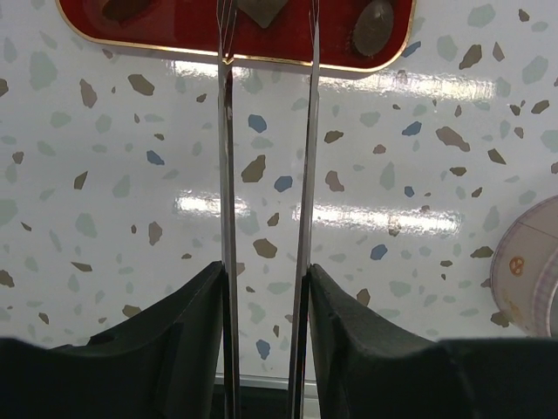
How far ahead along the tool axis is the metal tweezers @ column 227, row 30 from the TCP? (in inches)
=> 7.1 inches.
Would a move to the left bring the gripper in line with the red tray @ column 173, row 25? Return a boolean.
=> True
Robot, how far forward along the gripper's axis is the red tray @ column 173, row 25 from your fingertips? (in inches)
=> 7.2 inches.
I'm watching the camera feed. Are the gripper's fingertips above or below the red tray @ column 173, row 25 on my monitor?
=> Below.
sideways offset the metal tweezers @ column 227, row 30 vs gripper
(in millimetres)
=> Left: 31 millimetres.
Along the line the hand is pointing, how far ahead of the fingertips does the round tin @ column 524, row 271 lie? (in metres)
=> 0.054 metres.
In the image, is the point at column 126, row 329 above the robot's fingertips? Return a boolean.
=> False.
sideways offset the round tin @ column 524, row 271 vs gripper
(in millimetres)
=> Right: 190 millimetres.
